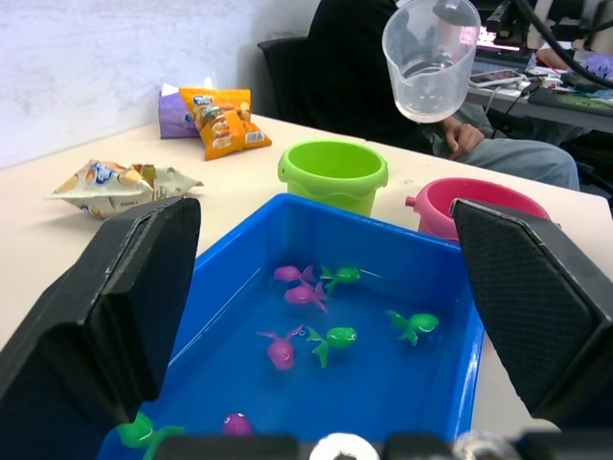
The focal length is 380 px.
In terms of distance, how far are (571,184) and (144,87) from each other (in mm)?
935

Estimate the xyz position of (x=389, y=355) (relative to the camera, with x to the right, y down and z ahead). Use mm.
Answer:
(64, 92, 276)

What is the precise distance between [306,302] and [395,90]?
0.258 meters

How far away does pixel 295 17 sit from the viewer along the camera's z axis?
3.177 ft

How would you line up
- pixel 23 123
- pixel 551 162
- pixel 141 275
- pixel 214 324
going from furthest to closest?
pixel 551 162 > pixel 23 123 > pixel 214 324 > pixel 141 275

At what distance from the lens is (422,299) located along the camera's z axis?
31.4cm

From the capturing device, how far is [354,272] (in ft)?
1.114

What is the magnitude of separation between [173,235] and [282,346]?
213mm

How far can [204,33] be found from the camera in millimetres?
781

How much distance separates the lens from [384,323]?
0.994 ft

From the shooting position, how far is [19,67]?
542 millimetres

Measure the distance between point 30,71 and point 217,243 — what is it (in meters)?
0.504

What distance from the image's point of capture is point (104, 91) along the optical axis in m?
0.655

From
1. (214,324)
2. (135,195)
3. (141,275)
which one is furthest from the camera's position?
(135,195)

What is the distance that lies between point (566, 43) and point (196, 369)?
0.408 metres

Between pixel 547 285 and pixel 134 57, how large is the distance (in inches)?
30.56

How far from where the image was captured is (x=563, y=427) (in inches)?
2.52

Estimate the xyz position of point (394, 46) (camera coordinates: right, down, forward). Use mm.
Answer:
(96, -190, 388)

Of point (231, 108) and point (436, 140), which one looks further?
point (436, 140)

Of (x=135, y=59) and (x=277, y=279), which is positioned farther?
(x=135, y=59)

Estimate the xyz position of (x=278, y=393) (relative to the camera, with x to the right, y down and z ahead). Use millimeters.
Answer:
(-16, 108, 247)

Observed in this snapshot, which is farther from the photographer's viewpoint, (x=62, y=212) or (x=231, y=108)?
(x=231, y=108)

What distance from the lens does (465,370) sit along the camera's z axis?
200 millimetres
